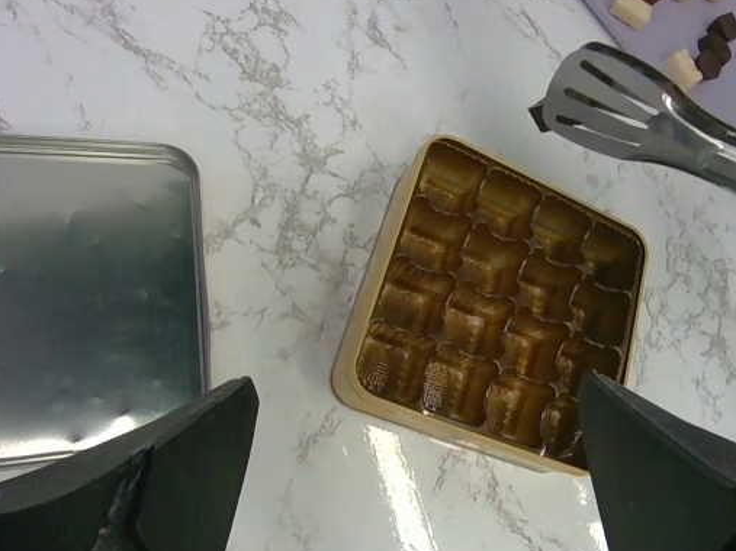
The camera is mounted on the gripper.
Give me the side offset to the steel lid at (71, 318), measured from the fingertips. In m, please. Left: 0.196 m
